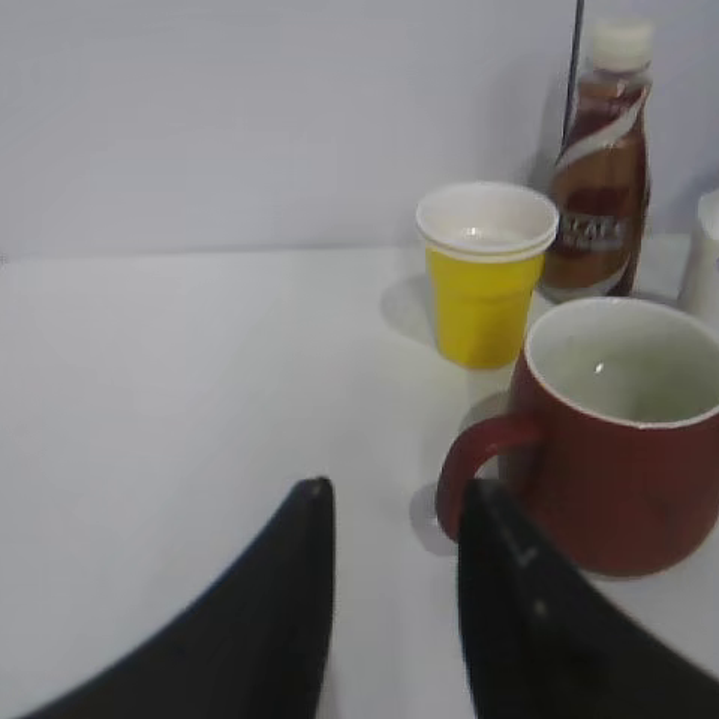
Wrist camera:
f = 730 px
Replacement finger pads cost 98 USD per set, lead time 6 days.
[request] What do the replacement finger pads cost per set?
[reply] They cost 98 USD per set.
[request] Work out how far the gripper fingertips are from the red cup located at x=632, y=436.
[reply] 158 mm
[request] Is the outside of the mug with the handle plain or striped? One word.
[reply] Plain
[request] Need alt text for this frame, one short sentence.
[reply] A gripper reaches toward cups and a bottle on a white table.
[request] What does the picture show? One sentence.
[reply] Two dark gripper fingers are in front of a white surface holding a red mug, a yellow paper cup with a white rim, and a brown bottle with a white cap.
